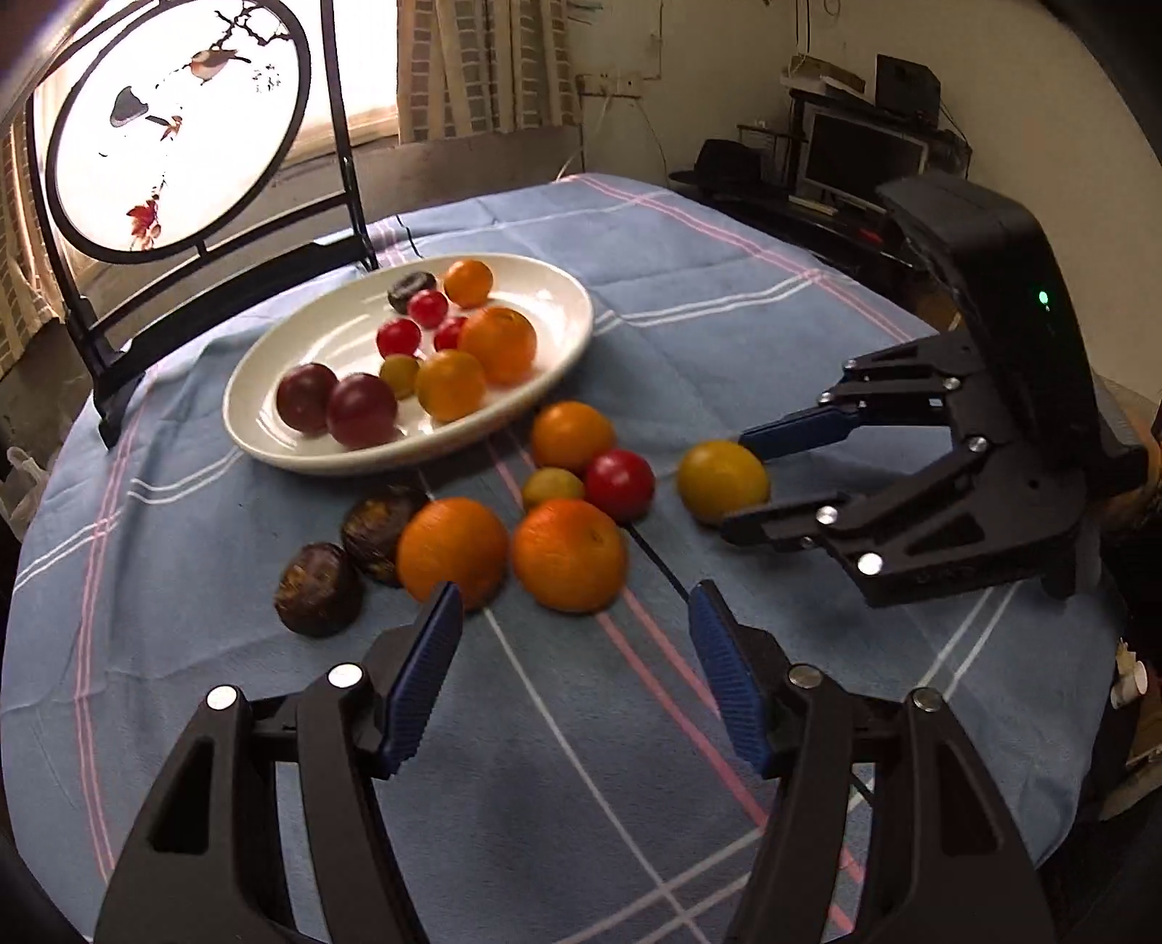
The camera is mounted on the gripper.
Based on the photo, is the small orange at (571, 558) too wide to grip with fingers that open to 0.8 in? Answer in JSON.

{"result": true}

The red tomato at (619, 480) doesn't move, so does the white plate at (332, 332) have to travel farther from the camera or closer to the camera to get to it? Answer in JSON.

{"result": "closer"}

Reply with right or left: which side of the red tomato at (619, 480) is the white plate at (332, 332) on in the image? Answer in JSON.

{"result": "left"}

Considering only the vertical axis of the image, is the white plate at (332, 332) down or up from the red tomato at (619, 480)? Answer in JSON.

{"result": "up"}

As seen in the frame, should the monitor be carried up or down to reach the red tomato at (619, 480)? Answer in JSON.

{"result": "down"}

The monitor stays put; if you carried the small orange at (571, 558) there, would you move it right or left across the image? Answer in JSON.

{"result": "right"}

